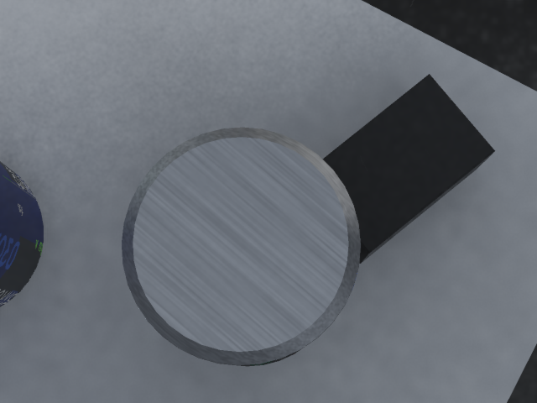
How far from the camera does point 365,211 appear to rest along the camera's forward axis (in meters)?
0.405

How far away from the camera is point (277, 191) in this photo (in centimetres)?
33.5

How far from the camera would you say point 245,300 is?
33.0cm

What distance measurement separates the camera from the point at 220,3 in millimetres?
459

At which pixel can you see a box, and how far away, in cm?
(406,161), 40.8 cm

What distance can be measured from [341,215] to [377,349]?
119mm

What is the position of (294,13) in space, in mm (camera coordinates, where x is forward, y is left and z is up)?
(458, -11, 79)

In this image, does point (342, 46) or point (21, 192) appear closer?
point (21, 192)

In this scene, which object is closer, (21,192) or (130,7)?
(21,192)

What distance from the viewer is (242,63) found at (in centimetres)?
45.5

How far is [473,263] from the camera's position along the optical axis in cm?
44.2

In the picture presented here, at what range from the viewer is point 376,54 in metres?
0.455

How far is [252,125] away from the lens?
451mm

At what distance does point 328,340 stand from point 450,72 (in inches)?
4.81

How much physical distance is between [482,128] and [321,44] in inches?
2.97

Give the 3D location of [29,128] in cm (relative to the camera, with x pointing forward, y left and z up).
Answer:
(45.1, 9.9, 3.0)

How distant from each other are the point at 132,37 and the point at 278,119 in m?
0.071
